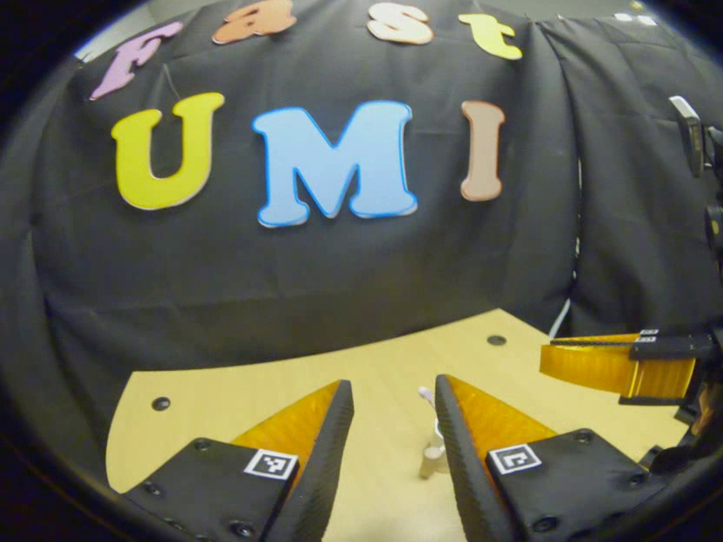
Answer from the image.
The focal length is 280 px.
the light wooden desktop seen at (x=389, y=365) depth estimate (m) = 0.609
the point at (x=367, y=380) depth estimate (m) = 0.558
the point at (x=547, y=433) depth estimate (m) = 0.066
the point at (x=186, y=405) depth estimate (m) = 0.448
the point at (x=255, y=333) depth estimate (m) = 0.581
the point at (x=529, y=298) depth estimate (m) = 0.760
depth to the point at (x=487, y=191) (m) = 0.613
